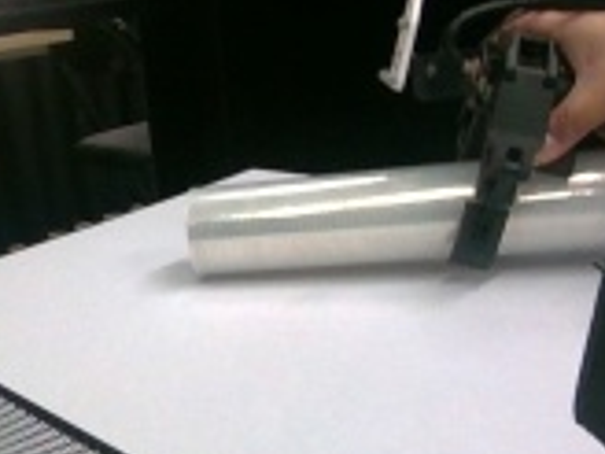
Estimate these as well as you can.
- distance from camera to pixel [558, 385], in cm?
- 39.2 centimeters
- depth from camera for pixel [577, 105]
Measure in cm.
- 48.0 centimeters
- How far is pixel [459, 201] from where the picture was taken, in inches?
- 20.0 inches
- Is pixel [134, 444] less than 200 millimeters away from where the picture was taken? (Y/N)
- N
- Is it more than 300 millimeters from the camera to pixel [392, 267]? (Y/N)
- Y
